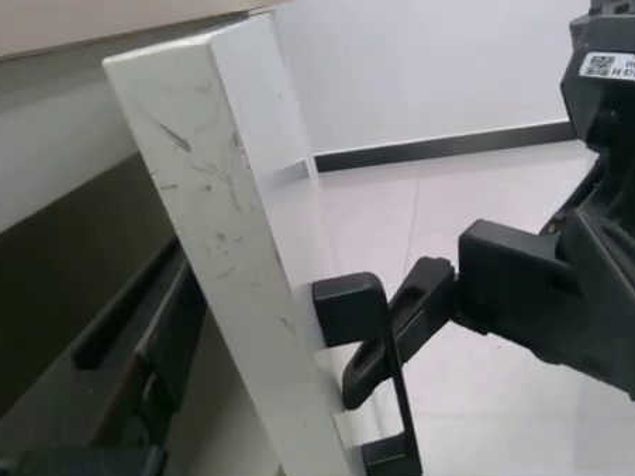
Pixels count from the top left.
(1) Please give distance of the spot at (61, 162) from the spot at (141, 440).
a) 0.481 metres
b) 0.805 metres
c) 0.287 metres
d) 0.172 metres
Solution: d) 0.172 metres
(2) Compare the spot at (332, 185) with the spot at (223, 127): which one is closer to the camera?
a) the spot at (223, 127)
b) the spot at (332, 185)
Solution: a) the spot at (223, 127)
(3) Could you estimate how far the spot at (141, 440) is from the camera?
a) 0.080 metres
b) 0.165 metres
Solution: a) 0.080 metres
